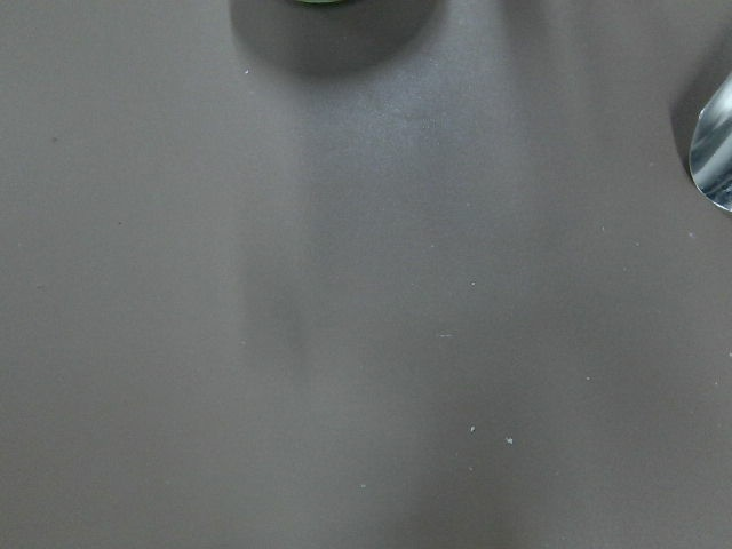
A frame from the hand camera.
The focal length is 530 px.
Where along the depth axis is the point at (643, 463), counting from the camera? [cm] roughly 26.1 centimeters
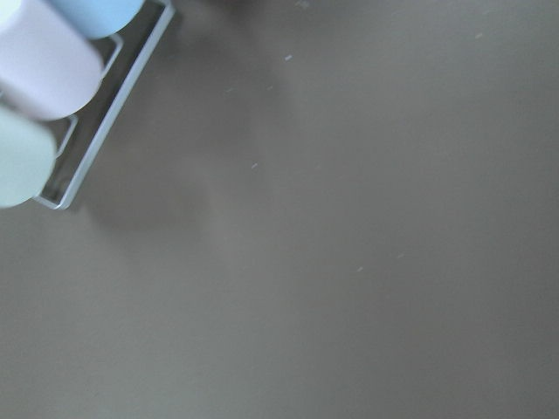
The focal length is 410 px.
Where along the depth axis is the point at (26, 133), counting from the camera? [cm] roughly 28.9 centimeters
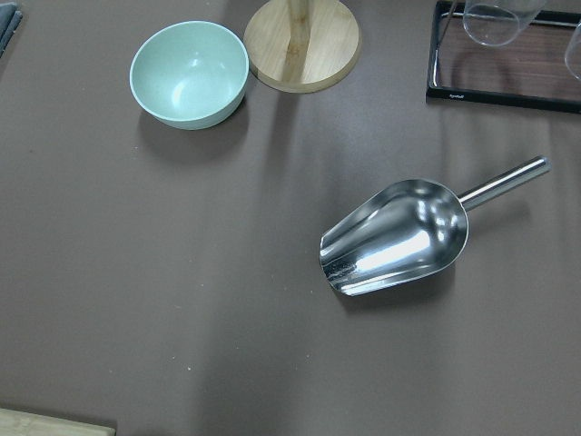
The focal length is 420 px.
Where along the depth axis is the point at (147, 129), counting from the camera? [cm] roughly 50.4 centimeters
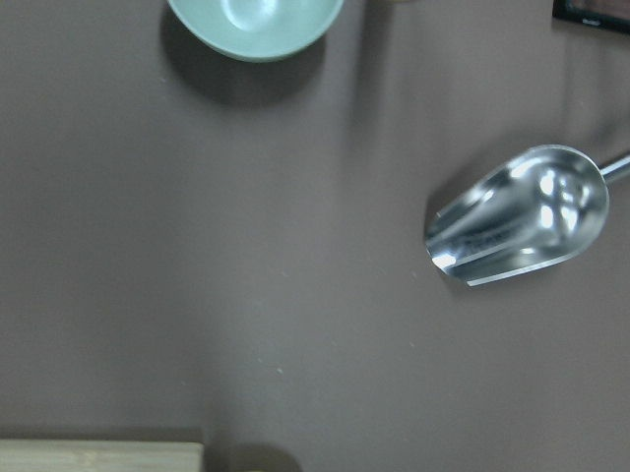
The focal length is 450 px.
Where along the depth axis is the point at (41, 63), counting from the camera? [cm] roughly 34.9 centimeters
